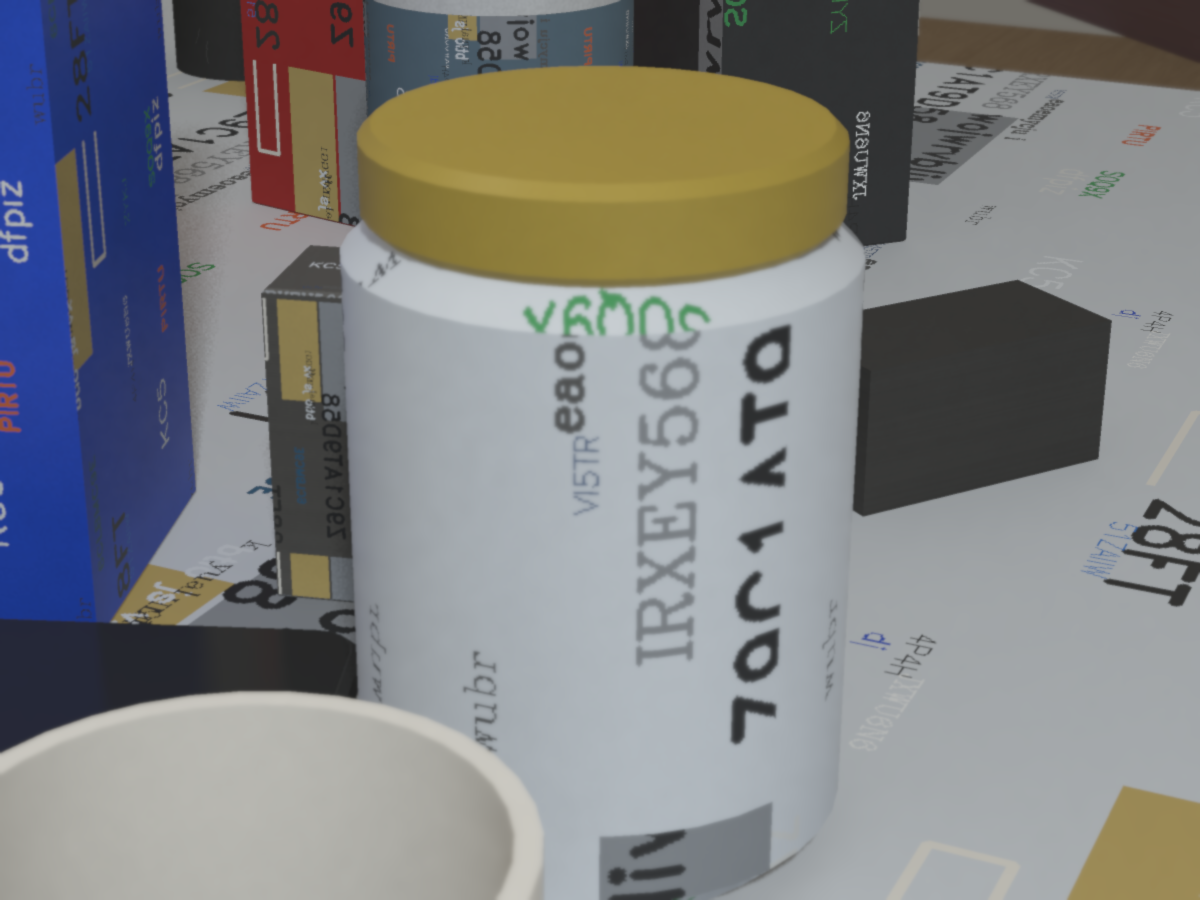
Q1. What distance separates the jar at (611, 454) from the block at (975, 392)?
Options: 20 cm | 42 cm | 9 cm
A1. 20 cm

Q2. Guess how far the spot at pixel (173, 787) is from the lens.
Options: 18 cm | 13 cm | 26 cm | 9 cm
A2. 26 cm

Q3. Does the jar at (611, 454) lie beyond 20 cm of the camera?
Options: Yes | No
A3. Yes

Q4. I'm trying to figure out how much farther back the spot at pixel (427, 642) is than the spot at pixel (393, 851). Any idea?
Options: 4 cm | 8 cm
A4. 8 cm

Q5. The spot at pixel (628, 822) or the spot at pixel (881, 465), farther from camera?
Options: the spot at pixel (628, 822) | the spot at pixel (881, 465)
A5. the spot at pixel (881, 465)

